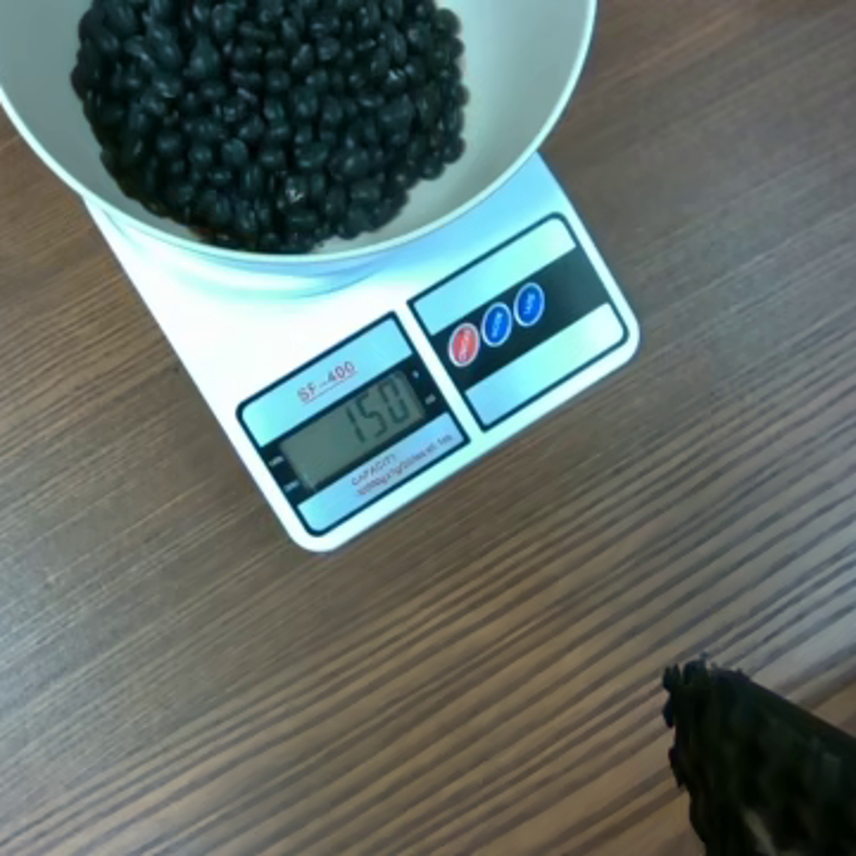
(1) Give me the fingertip distance to the scale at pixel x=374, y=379. [meters]
Solution: Approx. 0.191 meters
(2) in my own camera frame should I move up or down so I'm pointing straight at the white bowl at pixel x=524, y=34
Solution: Up
(3) For alignment with the white bowl, what lateral step should the arm take (meters)?
Solution: 0.059 meters right
